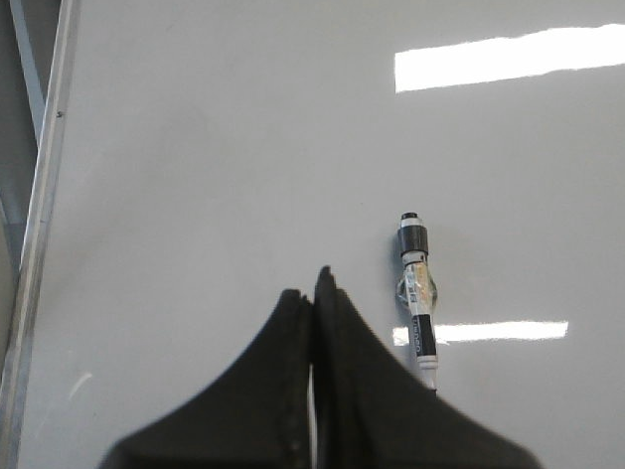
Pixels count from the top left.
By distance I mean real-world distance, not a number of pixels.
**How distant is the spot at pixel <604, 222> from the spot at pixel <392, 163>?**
Straight line: 0.173m.

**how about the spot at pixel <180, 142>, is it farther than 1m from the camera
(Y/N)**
N

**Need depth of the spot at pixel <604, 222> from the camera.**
Around 0.388m.

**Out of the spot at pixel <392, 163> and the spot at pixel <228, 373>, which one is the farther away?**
The spot at pixel <392, 163> is further away.

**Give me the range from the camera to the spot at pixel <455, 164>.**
Somewhere near 0.414m.

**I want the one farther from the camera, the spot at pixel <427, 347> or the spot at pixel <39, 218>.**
Farther: the spot at pixel <39, 218>

